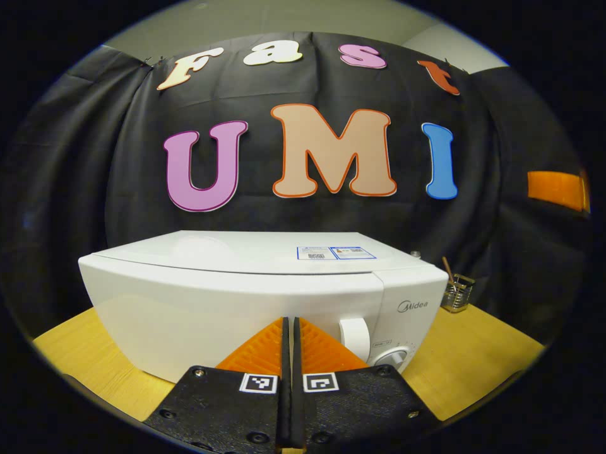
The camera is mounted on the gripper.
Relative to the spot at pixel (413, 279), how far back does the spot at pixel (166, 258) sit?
1.4 inches
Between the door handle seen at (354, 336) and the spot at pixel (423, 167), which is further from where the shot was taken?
the spot at pixel (423, 167)
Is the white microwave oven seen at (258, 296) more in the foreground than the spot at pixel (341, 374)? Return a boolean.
false
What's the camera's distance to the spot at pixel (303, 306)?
5.3 inches
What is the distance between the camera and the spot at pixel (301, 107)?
18.3 inches
